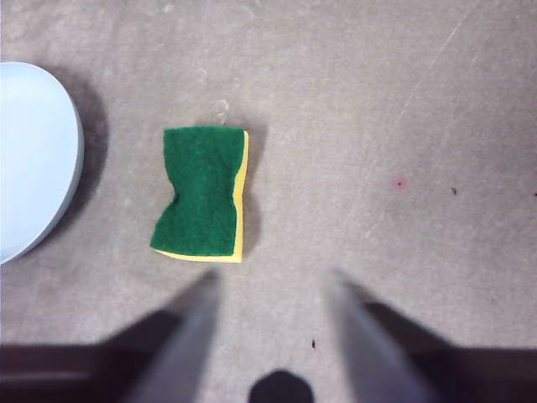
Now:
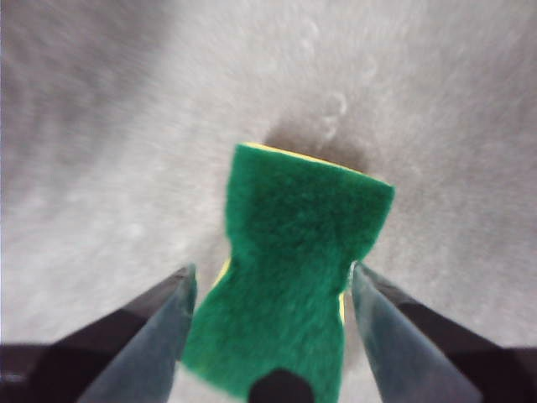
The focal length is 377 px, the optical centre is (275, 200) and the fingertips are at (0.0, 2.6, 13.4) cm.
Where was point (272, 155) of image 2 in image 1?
[183, 129]
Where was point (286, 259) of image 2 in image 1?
[197, 177]
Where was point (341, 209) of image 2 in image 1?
[218, 146]
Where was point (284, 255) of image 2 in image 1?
[196, 176]
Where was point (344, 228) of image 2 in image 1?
[222, 155]
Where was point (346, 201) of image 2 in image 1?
[220, 141]
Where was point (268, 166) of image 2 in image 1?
[181, 135]
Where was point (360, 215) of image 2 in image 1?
[229, 146]
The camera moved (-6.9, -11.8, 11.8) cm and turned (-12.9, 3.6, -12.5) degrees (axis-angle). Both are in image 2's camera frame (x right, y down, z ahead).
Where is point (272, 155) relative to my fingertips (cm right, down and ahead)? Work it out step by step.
Match in image 1: (183, 129)
Lens distortion: small
With the camera's turn undone = (183, 129) rotated by (12.9, -3.6, 12.5) degrees = (178, 11)
Shift in y = 11 - 155 = -144 px
Pixels from centre = 11 - 200 = -189 px
Depth = (focal length · move down - pixels from centre · move ahead) / shift = (377 · (-11.8) - (-189) · 11.8) / (-144) = (-4448.6 - (-2230.2)) / (-144) = -2218.4 / (-144) = 15.4 cm
Right of the camera = (x - centre x) · depth / focal length = (272 - 275) · 15.4 / 377 = -0.1 cm
Down from the camera = (y - centre y) · depth / focal length = (155 - 200) · 15.4 / 377 = -1.8 cm
Offset = (right, down, depth) - fingertips = (-0.1, -1.8, 15.4) - (0.0, 2.6, 13.4) = (-0.1, -4.4, 2.0) cm
Is that point where the fingertips would close? no
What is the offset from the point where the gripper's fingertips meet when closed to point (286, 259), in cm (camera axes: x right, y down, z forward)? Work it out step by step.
Match in image 1: (197, 177)
Lens distortion: small
With the camera's turn undone = (197, 177) rotated by (12.9, -3.6, 12.5) degrees = (185, 68)
Shift in y = 68 - 259 = -191 px
Pixels from centre = 68 - 200 = -132 px
Depth = (focal length · move down - pixels from centre · move ahead) / shift = (377 · (-11.8) - (-132) · 11.8) / (-191) = (-4448.6 - (-1557.6)) / (-191) = -2891 / (-191) = 15.1 cm
Right of the camera = (x - centre x) · depth / focal length = (286 - 275) · 15.1 / 377 = 0.4 cm
Down from the camera = (y - centre y) · depth / focal length = (259 - 200) · 15.1 / 377 = 2.4 cm
Offset = (right, down, depth) - fingertips = (0.4, 2.4, 15.1) - (0.0, 2.6, 13.4) = (0.4, -0.2, 1.7) cm
Is that point where the fingertips would close? no
